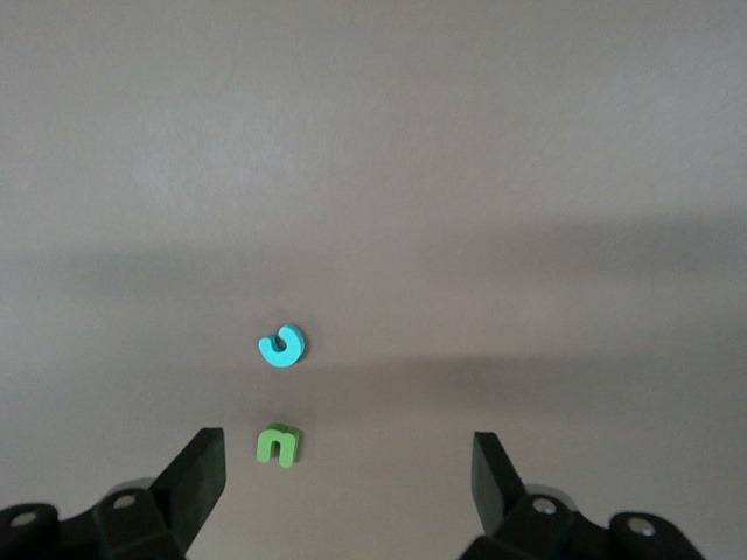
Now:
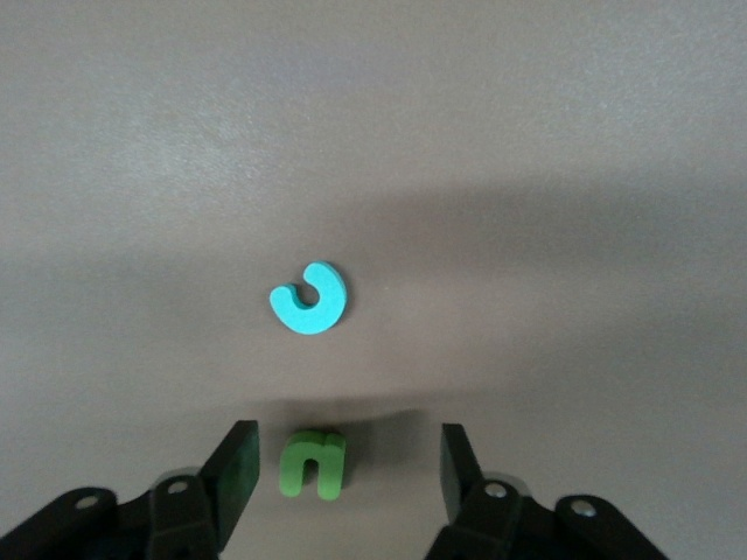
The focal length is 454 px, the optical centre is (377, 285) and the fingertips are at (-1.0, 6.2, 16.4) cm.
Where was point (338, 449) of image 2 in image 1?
[293, 437]
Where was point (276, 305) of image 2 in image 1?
[261, 347]
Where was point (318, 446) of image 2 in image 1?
[281, 433]
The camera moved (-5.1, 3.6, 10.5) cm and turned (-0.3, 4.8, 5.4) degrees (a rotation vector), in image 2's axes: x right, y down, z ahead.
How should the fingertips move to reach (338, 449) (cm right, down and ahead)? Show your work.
Same point in image 1: (293, 437)
Lens distortion: small
Corrected for the turn = (293, 437) rotated by (0.3, -4.8, -5.4) degrees = (268, 446)
Parallax in x = 268 - 338 = -70 px
Pixels from centre = 268 - 377 = -109 px
Depth = (focal length * move right - pixels from centre * move ahead) / parallax = (454 * (-5.1) - (-109) * 10.5) / (-70) = (-2315.4 - (-1144.5)) / (-70) = -1170.9 / (-70) = 16.7 cm
Right of the camera = (x - centre x) * depth / focal length = (338 - 377) * 16.7 / 454 = -1.4 cm
Down from the camera = (y - centre y) * depth / focal length = (449 - 285) * 16.7 / 454 = 6.0 cm
From the fingertips = (right, down, depth) - fingertips = (-1.4, 6.0, 16.7) - (-1.0, 6.2, 16.4) = (-0.4, -0.2, 0.3) cm
Between the fingers? yes
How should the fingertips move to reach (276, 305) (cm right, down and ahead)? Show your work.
Same point in image 1: (261, 347)
Lens distortion: small
Corrected for the turn = (261, 347) rotated by (0.3, -4.8, -5.4) degrees = (226, 359)
Parallax in y = 359 - 305 = 54 px
Pixels from centre = 359 - 285 = 74 px
Depth = (focal length * move down - pixels from centre * move ahead) / parallax = (454 * 3.6 - 74 * 10.5) / 54 = (1634.4 - 777) / 54 = 857.4 / 54 = 15.9 cm
Right of the camera = (x - centre x) * depth / focal length = (276 - 377) * 15.9 / 454 = -3.5 cm
Down from the camera = (y - centre y) * depth / focal length = (305 - 285) * 15.9 / 454 = 0.7 cm
From the fingertips = (right, down, depth) - fingertips = (-3.5, 0.7, 15.9) - (-1.0, 6.2, 16.4) = (-2.5, -5.5, -0.5) cm
Between the fingers? no
